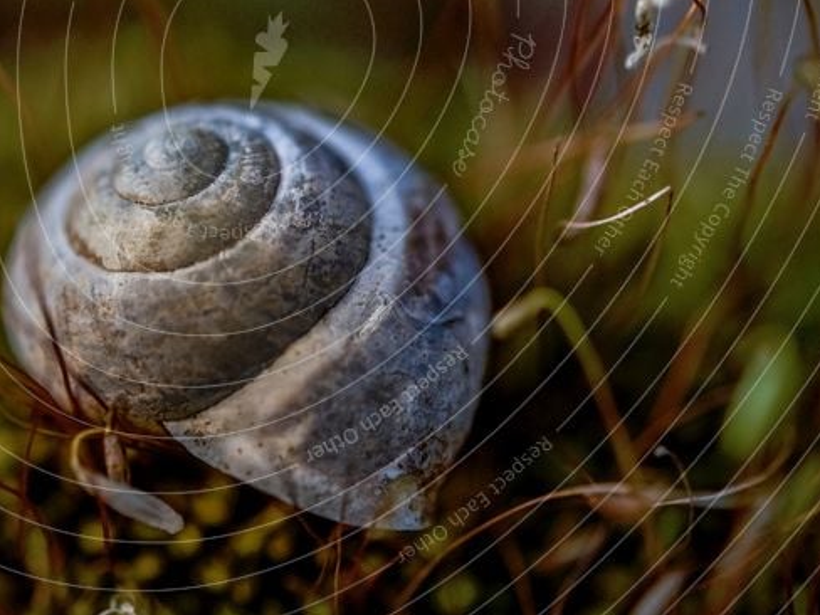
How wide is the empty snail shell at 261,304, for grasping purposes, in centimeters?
1.8 cm

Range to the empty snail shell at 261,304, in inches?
2.4 in

